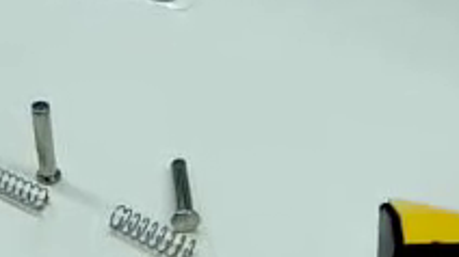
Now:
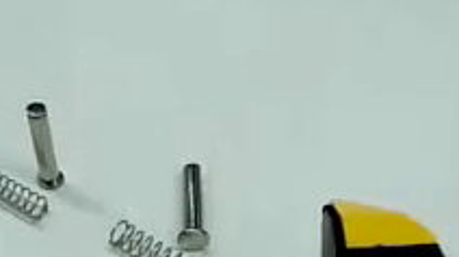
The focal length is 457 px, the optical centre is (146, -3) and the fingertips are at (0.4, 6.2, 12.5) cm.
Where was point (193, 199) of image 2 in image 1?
[182, 189]
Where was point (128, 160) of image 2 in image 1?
[119, 158]
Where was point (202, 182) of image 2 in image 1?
[188, 174]
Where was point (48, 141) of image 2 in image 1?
[49, 138]
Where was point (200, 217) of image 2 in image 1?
[189, 202]
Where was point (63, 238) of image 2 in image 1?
[63, 227]
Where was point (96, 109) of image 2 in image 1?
[85, 115]
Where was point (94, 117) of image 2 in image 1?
[84, 123]
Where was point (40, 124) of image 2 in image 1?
[43, 120]
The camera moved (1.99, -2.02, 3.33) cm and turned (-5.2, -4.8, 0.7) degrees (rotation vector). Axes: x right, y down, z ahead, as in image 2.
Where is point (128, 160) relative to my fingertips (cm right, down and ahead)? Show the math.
Same point in image 1: (119, 158)
Lens distortion: small
With the camera's turn undone = (119, 158) rotated by (5.2, 4.8, -0.7) degrees = (159, 113)
Parallax in y = 113 - 160 = -47 px
Pixels from centre = 113 - (-3) = 116 px
Depth = (focal length * move down - pixels from centre * move ahead) / parallax = (457 * (-2.02) - 116 * 3.33) / (-47) = (-923.14 - 386.28) / (-47) = -1309.42 / (-47) = 27.9 cm
Right of the camera ~ -1.1 cm
Down from the camera ~ 10.5 cm
Offset = (right, down, depth) - fingertips = (-1.1, 10.5, 27.9) - (0.4, 6.2, 12.5) = (-1.5, 4.3, 15.4) cm
Would the fingertips close on that exact spot? no
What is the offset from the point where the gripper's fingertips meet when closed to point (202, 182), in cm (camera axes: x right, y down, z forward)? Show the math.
Same point in image 1: (188, 174)
Lens distortion: large, but it mostly cancels out here
With the camera's turn undone = (188, 174) rotated by (5.2, 4.8, -0.7) degrees = (227, 129)
Parallax in y = 129 - 182 = -53 px
Pixels from centre = 129 - (-3) = 132 px
Depth = (focal length * move down - pixels from centre * move ahead) / parallax = (457 * (-2.02) - 132 * 3.33) / (-53) = (-923.14 - 439.56) / (-53) = -1362.7 / (-53) = 25.7 cm
Right of the camera ~ 3.3 cm
Down from the camera ~ 11.1 cm
Offset = (right, down, depth) - fingertips = (3.3, 11.1, 25.7) - (0.4, 6.2, 12.5) = (2.9, 4.9, 13.2) cm
Would the fingertips close on that exact spot? no
